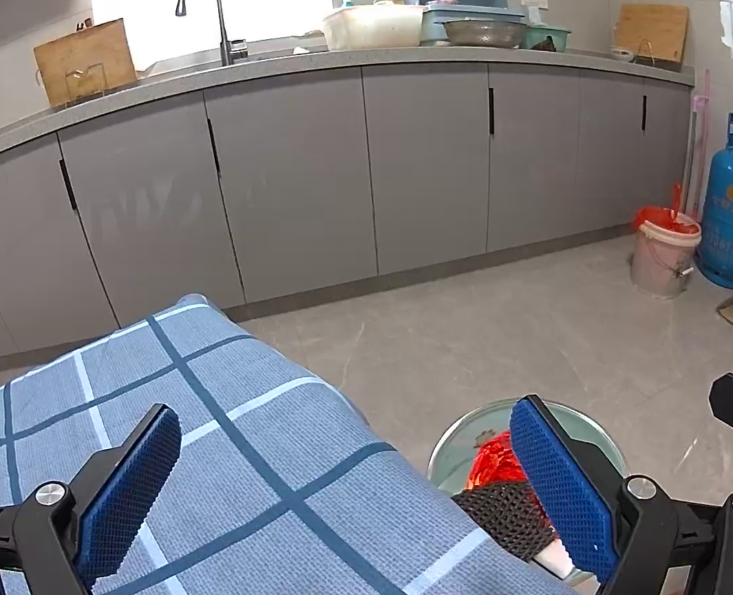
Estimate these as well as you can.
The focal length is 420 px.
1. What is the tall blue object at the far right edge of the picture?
A gas cylinder
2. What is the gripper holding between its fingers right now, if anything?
Nothing
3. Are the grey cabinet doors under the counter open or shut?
All shut
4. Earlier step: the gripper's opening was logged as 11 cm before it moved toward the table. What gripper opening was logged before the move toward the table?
The gripper's opening was logged as 11 cm.
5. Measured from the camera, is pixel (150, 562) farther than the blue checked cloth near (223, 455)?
no
